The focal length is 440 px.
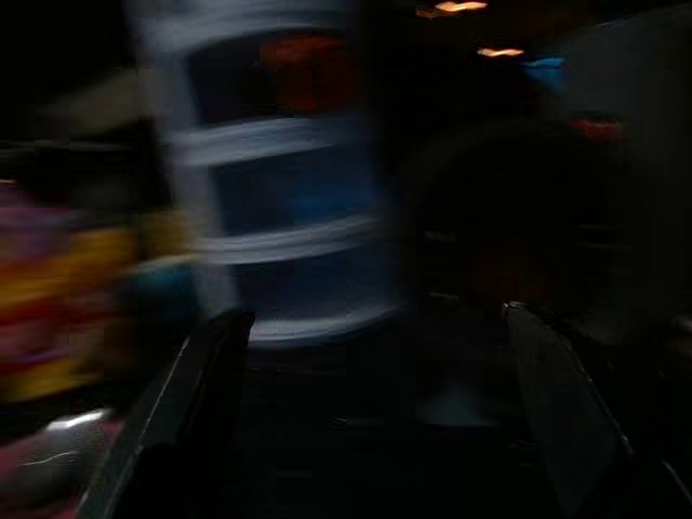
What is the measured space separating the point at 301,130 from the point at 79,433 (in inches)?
12.41

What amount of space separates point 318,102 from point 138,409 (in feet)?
1.275

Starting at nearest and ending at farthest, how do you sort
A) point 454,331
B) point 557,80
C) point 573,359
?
point 573,359
point 454,331
point 557,80

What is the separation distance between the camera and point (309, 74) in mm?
411

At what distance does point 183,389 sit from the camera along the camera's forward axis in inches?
2.81

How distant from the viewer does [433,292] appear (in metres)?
0.268

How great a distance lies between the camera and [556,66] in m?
0.395

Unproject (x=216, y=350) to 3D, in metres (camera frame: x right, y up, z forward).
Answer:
(-0.023, -0.019, 0.080)

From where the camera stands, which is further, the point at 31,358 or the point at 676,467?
the point at 31,358

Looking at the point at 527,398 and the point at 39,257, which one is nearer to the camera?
the point at 527,398

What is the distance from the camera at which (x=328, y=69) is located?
413 mm

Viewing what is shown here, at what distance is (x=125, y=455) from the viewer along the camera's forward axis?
0.203ft

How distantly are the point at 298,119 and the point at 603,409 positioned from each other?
0.392m

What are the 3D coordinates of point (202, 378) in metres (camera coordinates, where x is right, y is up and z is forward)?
(-0.024, -0.022, 0.074)

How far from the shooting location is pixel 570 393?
0.079 metres

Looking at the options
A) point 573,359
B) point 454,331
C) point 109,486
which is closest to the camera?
point 109,486

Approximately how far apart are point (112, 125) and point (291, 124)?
593 mm

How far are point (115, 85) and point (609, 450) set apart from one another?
96.6cm

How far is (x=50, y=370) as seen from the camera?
424 mm

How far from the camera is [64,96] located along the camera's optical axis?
3.057 feet

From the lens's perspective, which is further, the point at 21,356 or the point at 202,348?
the point at 21,356

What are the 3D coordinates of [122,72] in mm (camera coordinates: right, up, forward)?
(-417, 330, 822)
